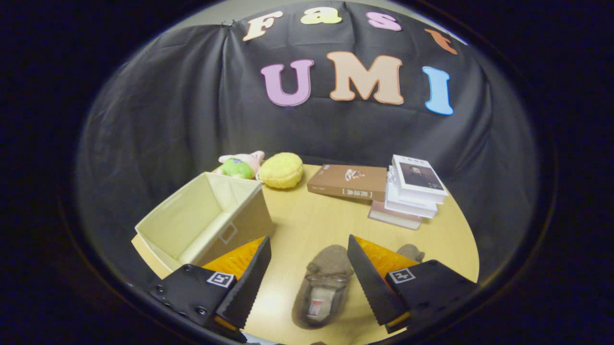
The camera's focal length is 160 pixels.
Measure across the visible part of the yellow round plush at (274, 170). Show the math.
Physical size ≈ 15.5 cm
Edge pixels: (259, 170), (302, 170)
Apparent size = 302 − 259 = 43 px
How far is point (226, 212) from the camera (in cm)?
44.1
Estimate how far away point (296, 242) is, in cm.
36.1
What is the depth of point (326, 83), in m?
0.624
